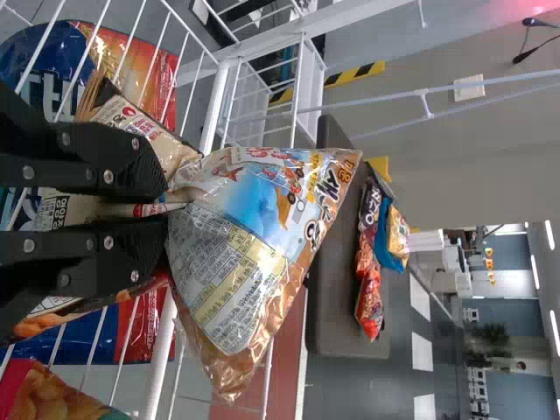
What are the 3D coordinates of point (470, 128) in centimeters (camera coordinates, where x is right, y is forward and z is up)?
(77.0, 141.6, 33.1)

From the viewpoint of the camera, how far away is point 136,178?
5.45 inches

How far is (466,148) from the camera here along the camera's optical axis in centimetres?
141.7

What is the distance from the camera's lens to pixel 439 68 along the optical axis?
167.8 cm

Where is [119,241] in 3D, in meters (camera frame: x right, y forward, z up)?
(-0.062, 0.130, -0.013)

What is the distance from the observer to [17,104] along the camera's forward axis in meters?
0.10

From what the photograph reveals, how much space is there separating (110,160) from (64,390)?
0.14 m

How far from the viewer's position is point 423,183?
160.4cm

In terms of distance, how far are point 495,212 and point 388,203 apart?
2.591 feet

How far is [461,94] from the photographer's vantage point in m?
1.47

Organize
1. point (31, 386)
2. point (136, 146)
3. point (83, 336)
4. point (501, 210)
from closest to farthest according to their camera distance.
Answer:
point (136, 146)
point (31, 386)
point (83, 336)
point (501, 210)

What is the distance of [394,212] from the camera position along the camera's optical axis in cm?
134.4

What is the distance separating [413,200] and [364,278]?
77.1 centimetres

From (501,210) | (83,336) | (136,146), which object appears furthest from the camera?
(501,210)

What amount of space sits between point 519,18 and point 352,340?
1.61m

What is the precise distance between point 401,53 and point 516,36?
52.4 cm

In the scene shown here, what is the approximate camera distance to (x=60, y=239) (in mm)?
106

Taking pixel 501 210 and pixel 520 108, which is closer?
pixel 520 108

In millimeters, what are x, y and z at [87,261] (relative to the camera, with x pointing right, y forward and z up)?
(-67, 116, -18)

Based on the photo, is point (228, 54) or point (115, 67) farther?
point (228, 54)

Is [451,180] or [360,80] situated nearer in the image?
[451,180]

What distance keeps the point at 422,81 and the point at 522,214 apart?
33.90 inches

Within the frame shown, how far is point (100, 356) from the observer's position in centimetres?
24.5
